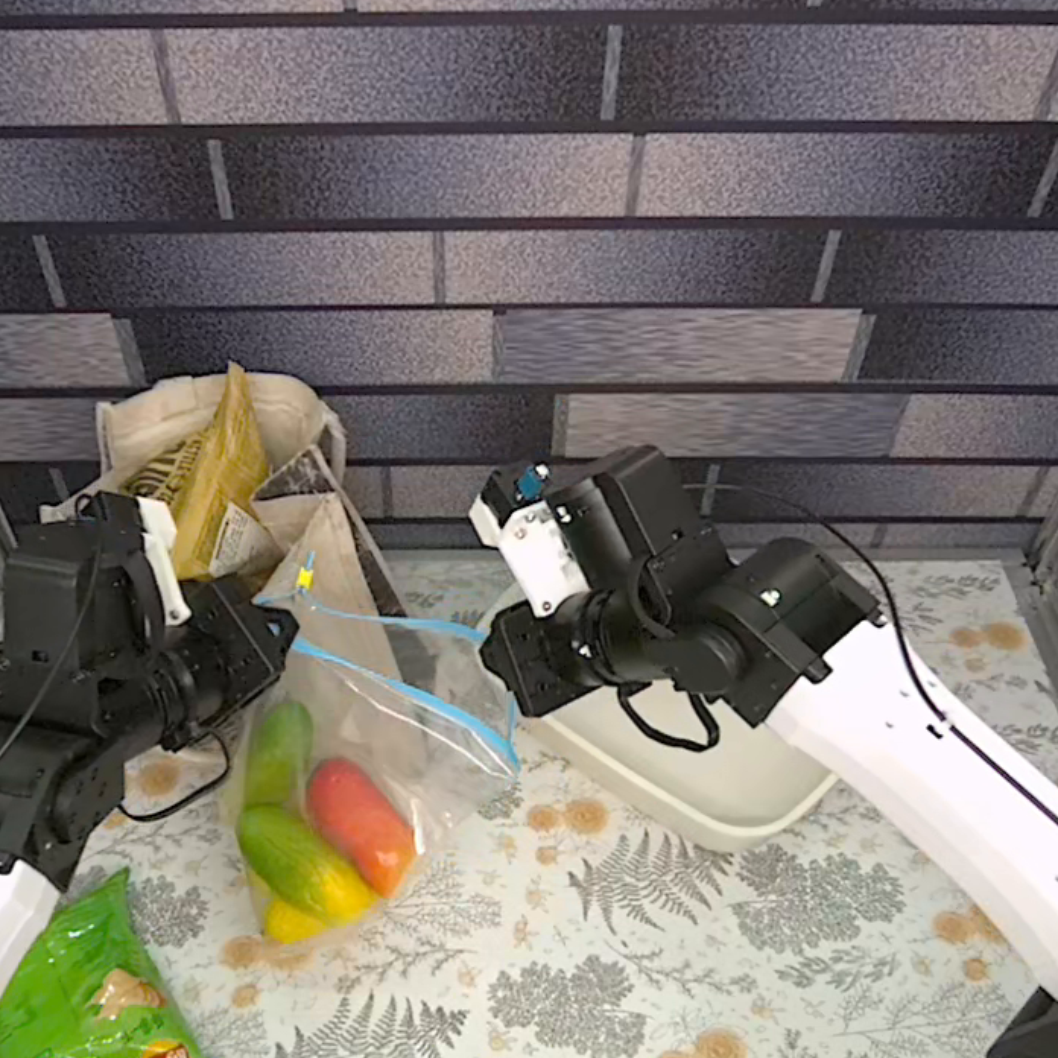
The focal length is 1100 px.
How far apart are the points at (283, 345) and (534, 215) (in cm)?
27.1
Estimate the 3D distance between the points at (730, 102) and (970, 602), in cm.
59.3
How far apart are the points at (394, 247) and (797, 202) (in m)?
0.358
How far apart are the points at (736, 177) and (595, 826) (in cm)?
58.7
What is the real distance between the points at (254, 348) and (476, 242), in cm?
24.0
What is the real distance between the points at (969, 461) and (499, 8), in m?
0.681
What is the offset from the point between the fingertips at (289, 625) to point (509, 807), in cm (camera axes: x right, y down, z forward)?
15.5, 16.1, 30.9
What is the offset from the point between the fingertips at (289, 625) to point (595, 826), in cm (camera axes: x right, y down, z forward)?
23.4, 17.8, 30.4
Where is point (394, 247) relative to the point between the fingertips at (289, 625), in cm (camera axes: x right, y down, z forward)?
4.9, -35.0, 27.5
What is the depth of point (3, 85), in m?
0.877
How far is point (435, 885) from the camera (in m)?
0.982
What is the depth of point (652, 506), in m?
0.557
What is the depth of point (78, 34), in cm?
85.3
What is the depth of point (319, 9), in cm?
84.6
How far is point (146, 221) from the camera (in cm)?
97.0
